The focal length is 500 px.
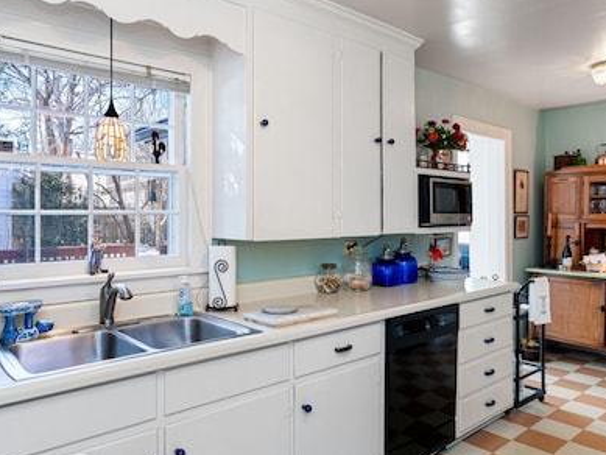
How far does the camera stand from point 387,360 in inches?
92.7

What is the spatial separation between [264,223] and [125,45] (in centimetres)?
100

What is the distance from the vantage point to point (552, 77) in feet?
13.0

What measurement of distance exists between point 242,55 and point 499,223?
3.19 metres

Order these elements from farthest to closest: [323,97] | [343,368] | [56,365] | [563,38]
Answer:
[563,38], [323,97], [343,368], [56,365]

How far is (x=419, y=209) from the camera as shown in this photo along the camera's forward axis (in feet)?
10.5

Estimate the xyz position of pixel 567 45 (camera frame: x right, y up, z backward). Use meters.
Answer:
(1.68, 1.15, -3.27)

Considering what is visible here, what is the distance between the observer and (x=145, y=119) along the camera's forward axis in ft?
7.84

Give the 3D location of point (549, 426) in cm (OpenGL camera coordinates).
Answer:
(159, -128, -322)

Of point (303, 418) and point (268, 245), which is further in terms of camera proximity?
point (268, 245)

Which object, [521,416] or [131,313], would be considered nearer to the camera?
[131,313]

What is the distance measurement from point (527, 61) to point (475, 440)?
2.57 meters

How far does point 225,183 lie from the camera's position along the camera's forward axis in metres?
2.42

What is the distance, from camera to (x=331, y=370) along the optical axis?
2.12 meters

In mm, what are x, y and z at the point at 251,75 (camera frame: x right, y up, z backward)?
(-238, 696, -2334)

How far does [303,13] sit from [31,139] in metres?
1.41

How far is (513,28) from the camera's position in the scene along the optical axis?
2988 mm

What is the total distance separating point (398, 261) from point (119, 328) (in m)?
1.84

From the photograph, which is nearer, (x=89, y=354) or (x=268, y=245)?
(x=89, y=354)

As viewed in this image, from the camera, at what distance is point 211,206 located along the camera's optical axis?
250 centimetres

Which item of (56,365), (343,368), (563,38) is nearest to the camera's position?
(56,365)

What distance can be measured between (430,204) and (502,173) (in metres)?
1.75

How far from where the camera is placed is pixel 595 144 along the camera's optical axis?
4.90 meters
